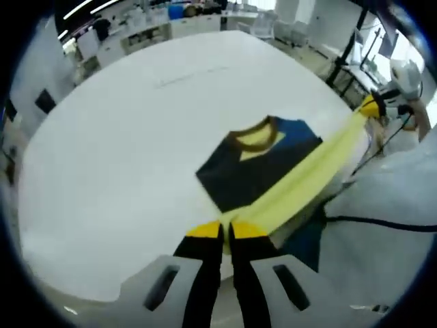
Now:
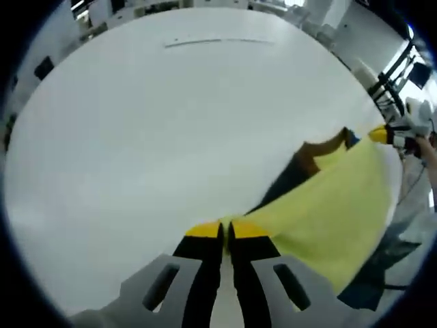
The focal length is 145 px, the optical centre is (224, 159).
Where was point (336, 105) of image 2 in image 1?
[271, 101]
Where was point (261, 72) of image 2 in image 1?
[213, 95]
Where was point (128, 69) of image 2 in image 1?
[136, 105]
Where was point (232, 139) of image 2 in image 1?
[195, 135]
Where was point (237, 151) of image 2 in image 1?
[197, 139]
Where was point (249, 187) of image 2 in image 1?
[203, 153]
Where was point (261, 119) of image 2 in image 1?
[210, 123]
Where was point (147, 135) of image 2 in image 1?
[157, 139]
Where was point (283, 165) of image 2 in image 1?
[221, 142]
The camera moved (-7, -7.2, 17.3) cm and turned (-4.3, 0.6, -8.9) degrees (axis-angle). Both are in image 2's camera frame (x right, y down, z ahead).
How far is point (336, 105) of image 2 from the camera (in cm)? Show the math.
Same point in image 1: (271, 101)
Lens distortion: too large to triangulate
Depth by eye ≈ 22.3 cm
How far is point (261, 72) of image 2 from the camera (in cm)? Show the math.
Same point in image 1: (213, 95)
Lens distortion: too large to triangulate
Depth by eye ≈ 21.5 cm
